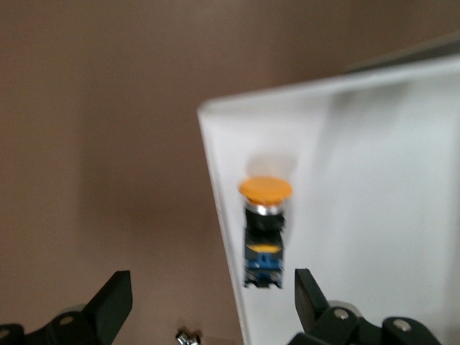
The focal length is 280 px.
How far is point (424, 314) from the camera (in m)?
0.274
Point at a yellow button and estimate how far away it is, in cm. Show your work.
Location: (262, 190)
Edge pixels: (239, 188), (291, 192)
Size in pixels = sqrt((291 - 239)^2 + (192 - 188)^2) = 52 px
Real size ≈ 4.5 cm
Depth = focal length * real size / size in pixels = 280 * 4.5 / 52 = 24.2 cm
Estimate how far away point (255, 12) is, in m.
0.373
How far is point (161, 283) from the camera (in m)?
0.506
